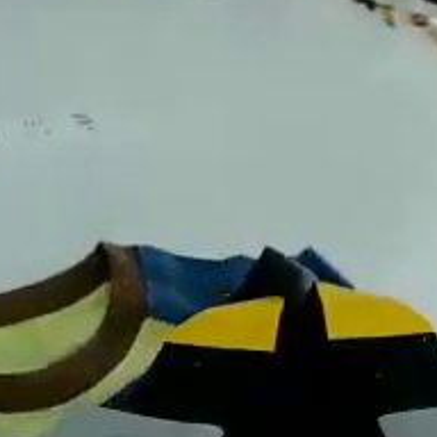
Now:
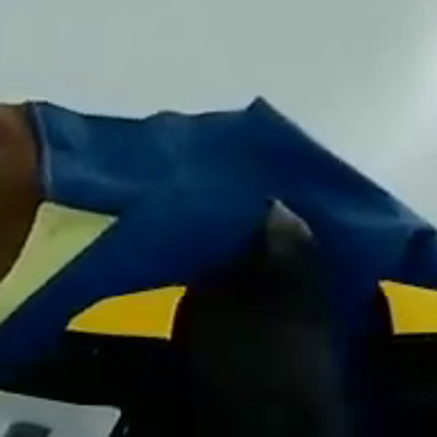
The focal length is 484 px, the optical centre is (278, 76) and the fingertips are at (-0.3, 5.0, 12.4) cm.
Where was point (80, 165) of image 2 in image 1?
[174, 292]
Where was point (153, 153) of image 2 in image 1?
[227, 286]
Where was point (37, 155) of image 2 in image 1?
[143, 284]
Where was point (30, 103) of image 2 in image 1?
[137, 246]
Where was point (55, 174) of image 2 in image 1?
[155, 297]
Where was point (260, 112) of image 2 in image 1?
[309, 259]
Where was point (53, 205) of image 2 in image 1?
[153, 320]
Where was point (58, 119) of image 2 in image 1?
[157, 258]
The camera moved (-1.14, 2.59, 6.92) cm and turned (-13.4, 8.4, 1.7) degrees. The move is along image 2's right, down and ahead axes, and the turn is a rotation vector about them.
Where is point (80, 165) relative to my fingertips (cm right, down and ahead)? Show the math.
Match in image 1: (174, 292)
Lens distortion: too large to triangulate
Estimated depth ~ 16.9 cm
Right of the camera ~ -7.4 cm
Down from the camera ~ 3.3 cm
Offset = (right, down, depth) - fingertips = (-7.4, 3.3, 16.9) - (-0.3, 5.0, 12.4) = (-7.1, -1.7, 4.5) cm
Is that point where the fingertips would close? no
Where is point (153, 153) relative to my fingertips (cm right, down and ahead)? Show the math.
Match in image 1: (227, 286)
Lens distortion: too large to triangulate
Estimated depth ~ 19.2 cm
Right of the camera ~ -5.1 cm
Down from the camera ~ 3.2 cm
Offset = (right, down, depth) - fingertips = (-5.1, 3.2, 19.2) - (-0.3, 5.0, 12.4) = (-4.8, -1.8, 6.8) cm
Is that point where the fingertips would close? no
